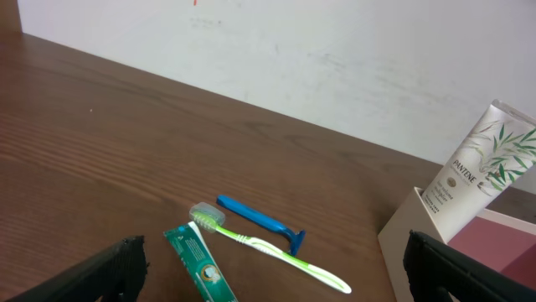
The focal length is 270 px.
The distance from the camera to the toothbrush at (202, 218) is 294 millimetres.
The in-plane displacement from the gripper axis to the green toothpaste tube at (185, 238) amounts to 83 millimetres left and 123 millimetres down.
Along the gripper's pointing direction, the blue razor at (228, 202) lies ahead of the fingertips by 196 millimetres.
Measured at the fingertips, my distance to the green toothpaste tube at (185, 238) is 199 millimetres.
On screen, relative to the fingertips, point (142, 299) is lower.
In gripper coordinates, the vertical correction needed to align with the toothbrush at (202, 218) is 122 millimetres down.
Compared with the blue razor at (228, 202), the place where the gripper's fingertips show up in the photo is lower.
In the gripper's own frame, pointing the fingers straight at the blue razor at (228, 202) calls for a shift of 50 millimetres left and 126 millimetres down.
